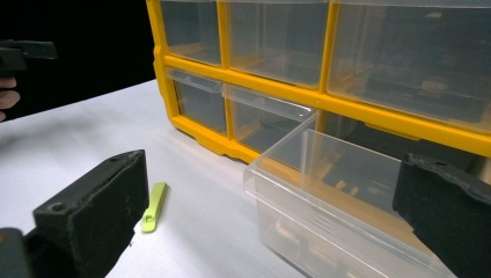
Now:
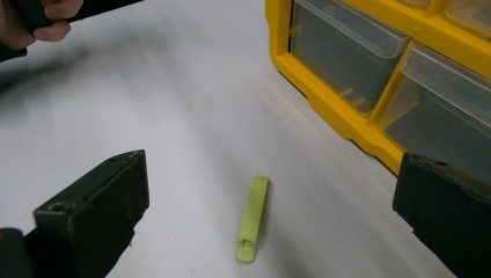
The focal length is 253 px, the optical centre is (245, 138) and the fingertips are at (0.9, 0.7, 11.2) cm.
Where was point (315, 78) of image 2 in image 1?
[198, 125]
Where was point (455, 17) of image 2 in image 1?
[233, 68]
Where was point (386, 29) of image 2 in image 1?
[212, 79]
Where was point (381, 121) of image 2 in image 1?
[234, 134]
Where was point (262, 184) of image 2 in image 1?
[160, 186]
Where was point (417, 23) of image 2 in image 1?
[221, 73]
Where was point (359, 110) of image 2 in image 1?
[224, 134]
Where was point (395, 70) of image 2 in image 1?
[224, 98]
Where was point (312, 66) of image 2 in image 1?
[195, 118]
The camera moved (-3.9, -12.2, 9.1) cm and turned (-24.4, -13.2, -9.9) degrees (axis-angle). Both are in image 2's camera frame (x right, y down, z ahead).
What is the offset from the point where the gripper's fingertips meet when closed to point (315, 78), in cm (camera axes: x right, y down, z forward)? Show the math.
Match in image 1: (198, 125)
Lens distortion: small
Corrected for the turn = (198, 125) rotated by (24.4, 13.2, 9.9) degrees = (269, 5)
Parallax in y = 5 − 78 = -73 px
Pixels from centre = 5 − 138 = -133 px
Depth = (focal length × move down − pixels from centre × move ahead) / parallax = (253 × (-12.2) − (-133) × 9.1) / (-73) = (-3086.6 − (-1210.3)) / (-73) = -1876.3 / (-73) = 25.7 cm
Right of the camera = (x − centre x) × depth / focal length = (315 − 245) × 25.7 / 253 = 7.1 cm
Down from the camera = (y − centre y) × depth / focal length = (78 − 138) × 25.7 / 253 = -6.1 cm
From the fingertips = (right, down, depth) − fingertips = (7.1, -6.1, 25.7) − (0.9, 0.7, 11.2) = (6.2, -6.8, 14.5) cm
Between the fingers? no
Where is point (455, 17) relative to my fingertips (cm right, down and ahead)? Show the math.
Match in image 1: (233, 68)
Lens distortion: small
Corrected for the turn = (233, 68) rotated by (24.4, 13.2, 9.9) degrees = (324, -73)
Parallax in x = 324 − 455 = -131 px
Pixels from centre = 324 − 245 = 79 px
Depth = (focal length × move right − pixels from centre × move ahead) / parallax = (253 × (-3.9) − 79 × 9.1) / (-131) = (-986.7 − 718.9) / (-131) = -1705.6 / (-131) = 13.0 cm
Right of the camera = (x − centre x) × depth / focal length = (455 − 245) × 13.0 / 253 = 10.8 cm
Down from the camera = (y − centre y) × depth / focal length = (17 − 138) × 13.0 / 253 = -6.2 cm
From the fingertips = (right, down, depth) − fingertips = (10.8, -6.2, 13.0) − (0.9, 0.7, 11.2) = (9.9, -6.9, 1.8) cm
Between the fingers? no
